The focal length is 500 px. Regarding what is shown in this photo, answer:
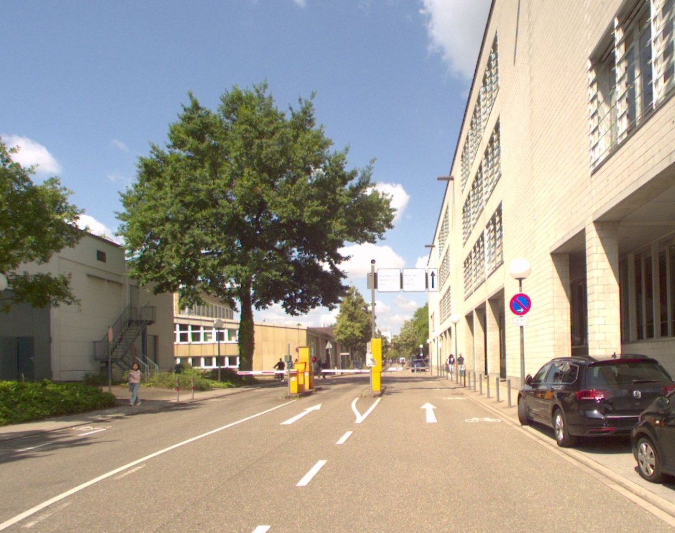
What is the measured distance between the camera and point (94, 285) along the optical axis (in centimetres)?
3057

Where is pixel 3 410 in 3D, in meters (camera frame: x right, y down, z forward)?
(-8.69, 3.83, 14.05)

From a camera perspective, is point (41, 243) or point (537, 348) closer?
point (41, 243)

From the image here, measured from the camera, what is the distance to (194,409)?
17.2 m

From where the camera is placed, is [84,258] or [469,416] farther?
[84,258]

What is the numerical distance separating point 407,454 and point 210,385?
76.2 feet

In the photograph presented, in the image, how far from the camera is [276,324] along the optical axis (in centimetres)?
5118

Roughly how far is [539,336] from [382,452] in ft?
37.4

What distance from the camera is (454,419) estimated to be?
11.7 metres

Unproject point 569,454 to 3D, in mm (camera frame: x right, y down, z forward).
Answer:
(3573, 2806, 6998)

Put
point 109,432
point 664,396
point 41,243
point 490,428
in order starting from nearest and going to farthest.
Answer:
point 664,396
point 490,428
point 109,432
point 41,243

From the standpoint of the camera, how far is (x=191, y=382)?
85.1 feet

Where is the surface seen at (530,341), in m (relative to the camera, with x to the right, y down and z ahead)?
(7.49, 2.80, 18.46)

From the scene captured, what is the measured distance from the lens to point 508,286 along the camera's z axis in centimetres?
2258

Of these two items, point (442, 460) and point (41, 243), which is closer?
point (442, 460)

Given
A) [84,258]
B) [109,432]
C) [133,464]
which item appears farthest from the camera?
[84,258]

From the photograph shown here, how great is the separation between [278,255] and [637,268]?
24.2m

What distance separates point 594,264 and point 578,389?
20.6 ft

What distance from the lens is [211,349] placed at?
51745mm

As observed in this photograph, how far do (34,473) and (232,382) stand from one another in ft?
76.9

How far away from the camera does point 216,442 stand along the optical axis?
9.46m

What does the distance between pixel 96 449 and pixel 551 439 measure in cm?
820

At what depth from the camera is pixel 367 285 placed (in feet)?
75.6
